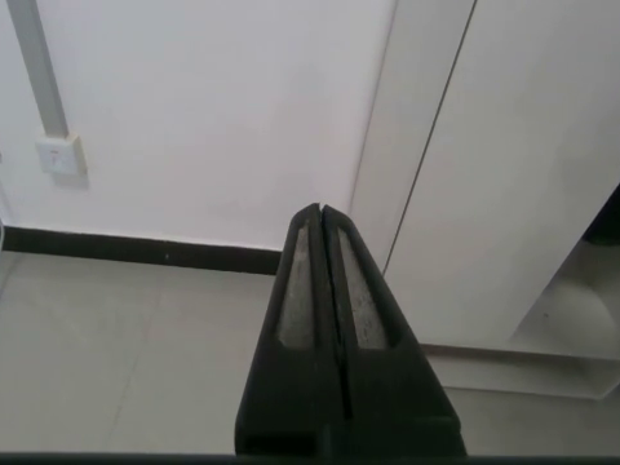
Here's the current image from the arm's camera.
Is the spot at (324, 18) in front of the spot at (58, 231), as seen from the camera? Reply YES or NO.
YES
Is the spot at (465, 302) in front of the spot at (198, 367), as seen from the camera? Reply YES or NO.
YES
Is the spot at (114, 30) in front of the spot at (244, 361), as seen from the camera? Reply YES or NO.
YES
